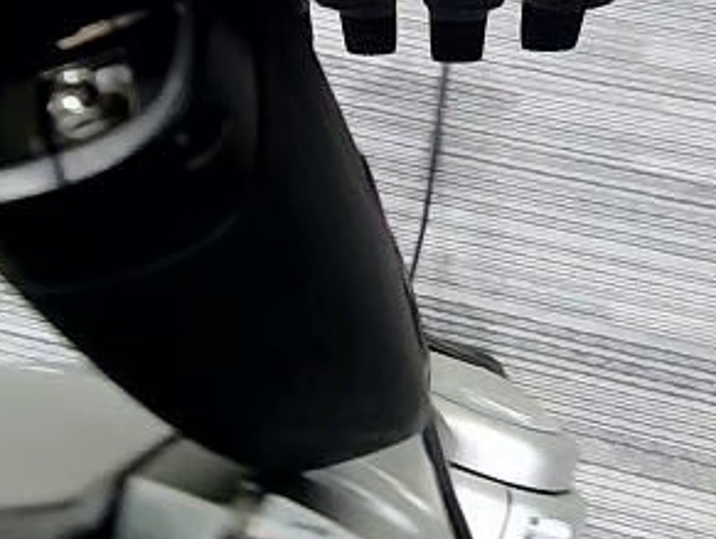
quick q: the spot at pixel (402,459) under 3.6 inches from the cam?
No
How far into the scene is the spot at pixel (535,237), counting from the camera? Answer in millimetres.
636
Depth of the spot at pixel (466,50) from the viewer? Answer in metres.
0.159
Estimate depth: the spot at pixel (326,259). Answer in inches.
3.1
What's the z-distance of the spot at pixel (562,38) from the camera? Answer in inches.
5.8
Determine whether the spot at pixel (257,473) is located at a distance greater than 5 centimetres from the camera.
Yes
